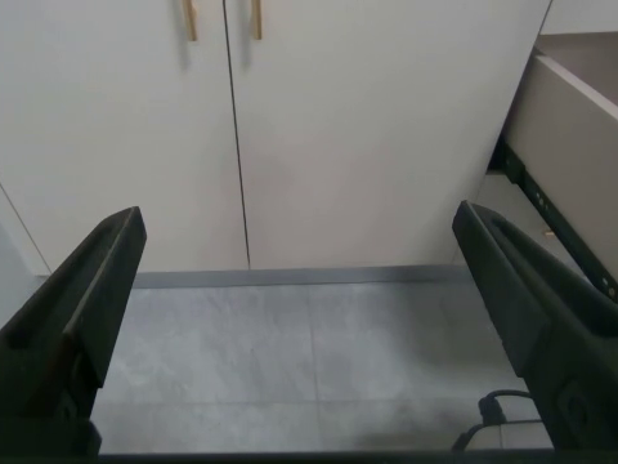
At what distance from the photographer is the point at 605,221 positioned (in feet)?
1.804

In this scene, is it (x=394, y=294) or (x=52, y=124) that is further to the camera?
(x=394, y=294)

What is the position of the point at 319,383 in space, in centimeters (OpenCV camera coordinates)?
(2.1, 31.3, 87.2)

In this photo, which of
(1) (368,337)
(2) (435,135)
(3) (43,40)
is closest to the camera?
(3) (43,40)

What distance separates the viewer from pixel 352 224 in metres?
0.861

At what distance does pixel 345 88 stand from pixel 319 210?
9.88 inches

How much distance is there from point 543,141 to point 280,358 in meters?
0.632

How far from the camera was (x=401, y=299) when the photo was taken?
1.034 meters

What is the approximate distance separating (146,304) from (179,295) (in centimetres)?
8.3

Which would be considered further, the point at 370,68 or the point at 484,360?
the point at 484,360

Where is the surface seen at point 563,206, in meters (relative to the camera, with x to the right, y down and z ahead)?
(0.356, -0.035, 0.623)

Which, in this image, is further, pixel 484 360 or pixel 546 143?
pixel 484 360

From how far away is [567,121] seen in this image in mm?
605

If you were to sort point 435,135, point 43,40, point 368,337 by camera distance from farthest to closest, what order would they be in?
point 368,337 > point 435,135 > point 43,40

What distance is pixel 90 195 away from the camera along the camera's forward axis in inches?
29.27

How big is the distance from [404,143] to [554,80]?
0.222 meters

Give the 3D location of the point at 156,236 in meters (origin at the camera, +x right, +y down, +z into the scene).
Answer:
(-0.308, 0.009, 0.826)

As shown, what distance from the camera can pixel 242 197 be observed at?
2.580ft

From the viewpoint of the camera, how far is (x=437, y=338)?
0.963 meters

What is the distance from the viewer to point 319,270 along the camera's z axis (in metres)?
1.035

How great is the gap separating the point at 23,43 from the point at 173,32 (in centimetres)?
21.0

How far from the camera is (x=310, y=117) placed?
680 mm

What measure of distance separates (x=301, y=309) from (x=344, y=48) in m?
0.601
